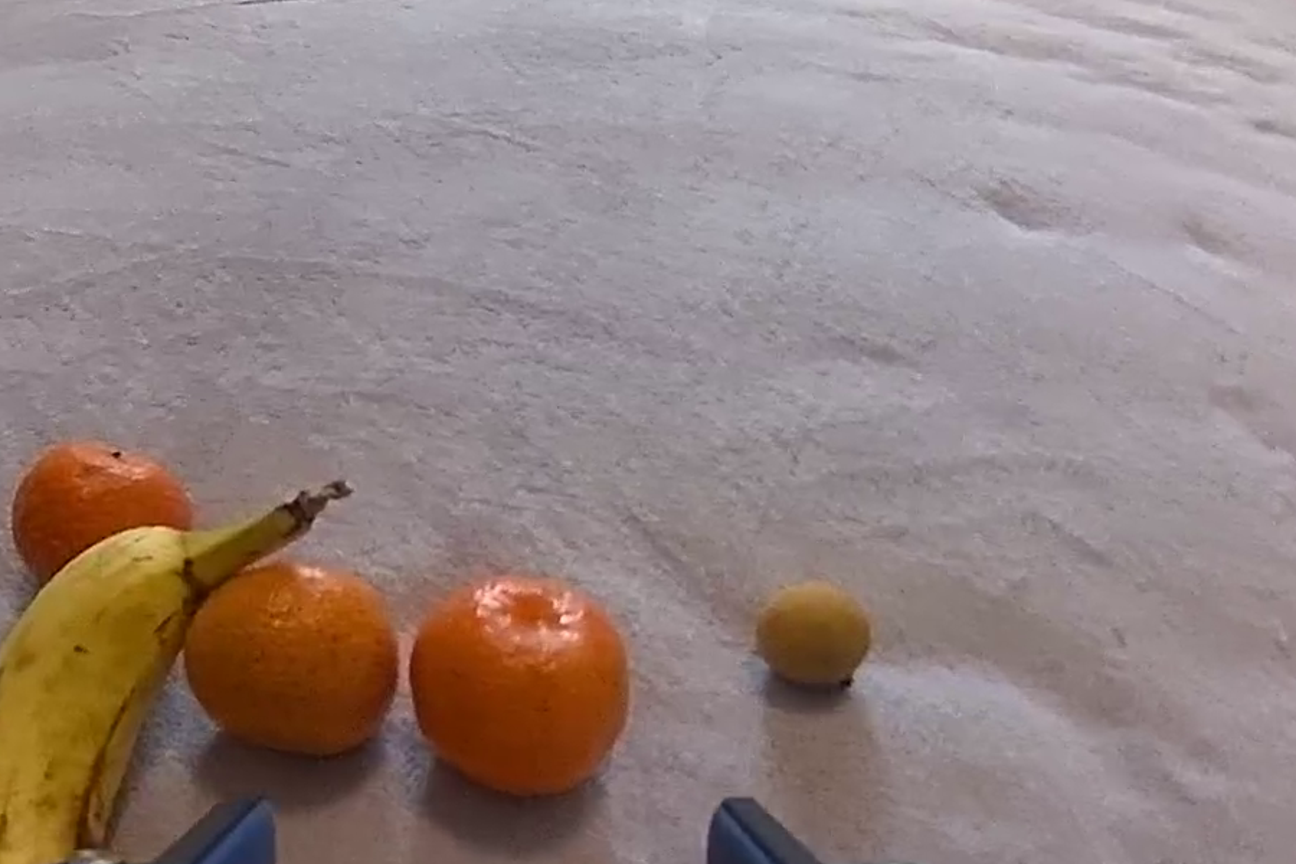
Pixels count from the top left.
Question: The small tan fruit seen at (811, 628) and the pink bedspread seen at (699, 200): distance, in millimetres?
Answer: My estimate is 216 millimetres.

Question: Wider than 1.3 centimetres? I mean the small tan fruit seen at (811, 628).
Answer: Yes

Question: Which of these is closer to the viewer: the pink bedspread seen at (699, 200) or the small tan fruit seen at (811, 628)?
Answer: The small tan fruit is closer.

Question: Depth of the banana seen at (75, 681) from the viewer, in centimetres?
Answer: Approximately 21.6 centimetres.

